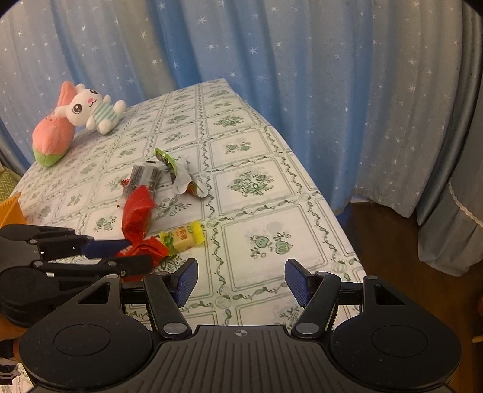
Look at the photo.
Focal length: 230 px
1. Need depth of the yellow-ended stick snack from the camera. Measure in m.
0.217 meters, roughly.
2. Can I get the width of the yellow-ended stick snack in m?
0.024 meters, roughly.
